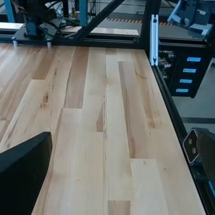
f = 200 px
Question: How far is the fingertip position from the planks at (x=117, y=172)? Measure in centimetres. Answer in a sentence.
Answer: From the end effector fingertips to the planks at (x=117, y=172) it is 21.4 centimetres.

